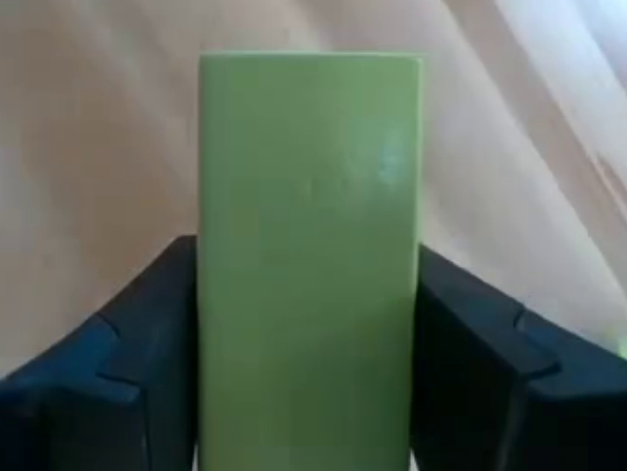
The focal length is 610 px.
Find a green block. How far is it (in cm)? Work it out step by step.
Pixel: (310, 116)
Edge pixels: (198, 271), (414, 273)
Span in the image = sqrt((414 - 198)^2 + (273 - 271)^2) = 216 px
True span: about 2.8 cm
Distance from the camera = focal length * true span / span in the image = 610 * 2.8 / 216 = 7.9 cm
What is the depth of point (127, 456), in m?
0.057
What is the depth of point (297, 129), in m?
0.078
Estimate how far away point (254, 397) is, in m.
0.079
